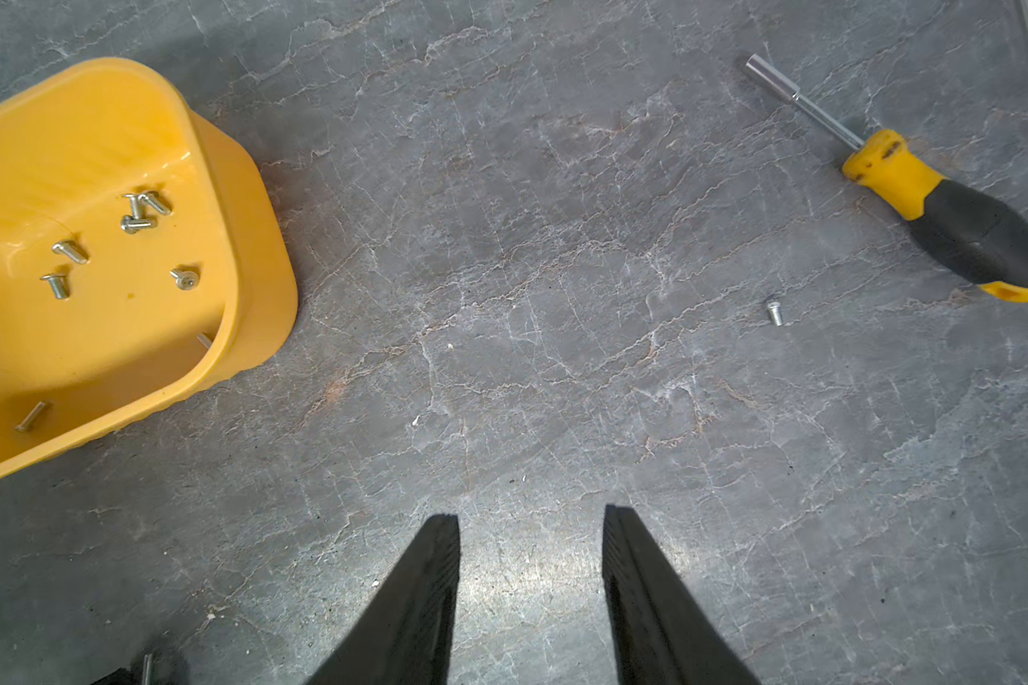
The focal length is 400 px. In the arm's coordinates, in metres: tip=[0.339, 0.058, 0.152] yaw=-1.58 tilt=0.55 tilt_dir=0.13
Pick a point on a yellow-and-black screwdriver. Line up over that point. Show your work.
Yellow-and-black screwdriver: pixel (965, 228)
Spot straight below the gripper: (553, 430)
Offset right in the image ≈ 0.205 m
Offset up in the image ≈ 0.103 m
Image right, in the arm's axes = (cos(yaw), sin(yaw)) = (cos(-1.58), sin(-1.58)) = (-0.009, -1.000)
Image up, in the arm's axes = (-sin(yaw), cos(yaw)) = (1.000, -0.009)
Move = offset right · image right + offset up · image up = 0.205 · (-0.009, -1.000) + 0.103 · (1.000, -0.009) = (0.101, -0.206) m
New position = tip + move = (0.339, 0.058) + (0.101, -0.206) = (0.440, -0.148) m
Length of the move = √(0.101² + (-0.206)²) = 0.229 m
Lined up before moving (within 0.02 m)? 0.229 ≥ 0.02, so no
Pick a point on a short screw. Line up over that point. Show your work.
Short screw: pixel (133, 223)
Spot straight below the gripper: (553, 430)
Offset right in the image ≈ -0.270 m
Offset up in the image ≈ 0.117 m
Image right, in the arm's axes = (cos(yaw), sin(yaw)) = (cos(-1.58), sin(-1.58)) = (-0.009, -1.000)
Image up, in the arm's axes = (-sin(yaw), cos(yaw)) = (1.000, -0.009)
Move = offset right · image right + offset up · image up = -0.270 · (-0.009, -1.000) + 0.117 · (1.000, -0.009) = (0.119, 0.269) m
New position = tip + move = (0.339, 0.058) + (0.119, 0.269) = (0.458, 0.327) m
Length of the move = √(0.119² + 0.269²) = 0.294 m
Lined up before moving (within 0.02 m)? 0.294 ≥ 0.02, so no
